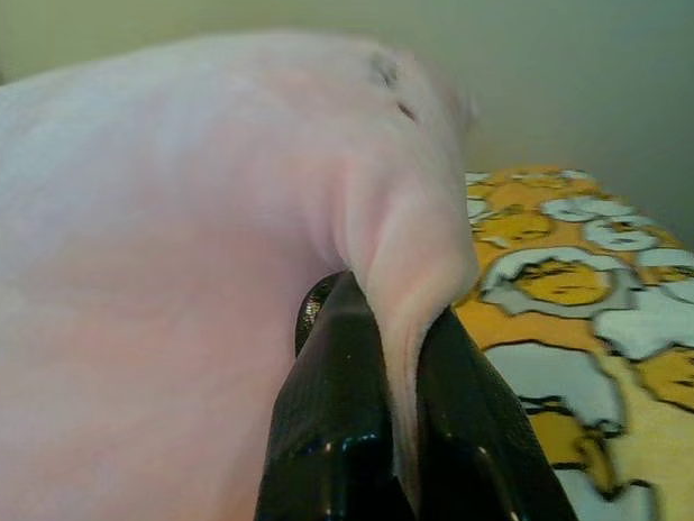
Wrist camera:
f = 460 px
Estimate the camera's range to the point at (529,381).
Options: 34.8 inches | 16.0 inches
16.0 inches
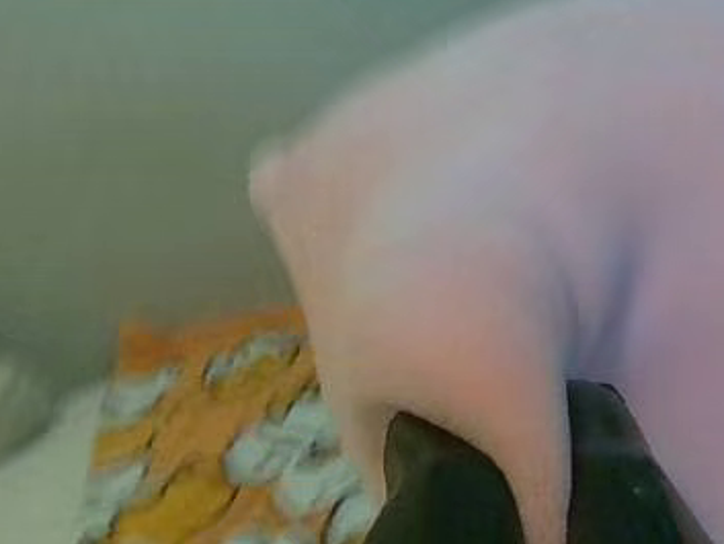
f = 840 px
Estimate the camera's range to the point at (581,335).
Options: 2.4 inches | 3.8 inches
3.8 inches
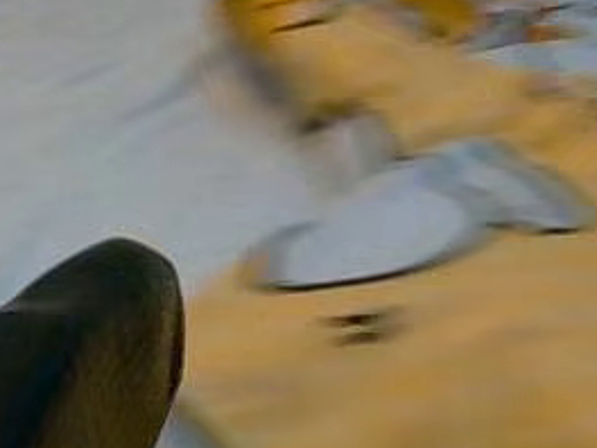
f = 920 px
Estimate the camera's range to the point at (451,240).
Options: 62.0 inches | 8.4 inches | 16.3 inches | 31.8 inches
16.3 inches
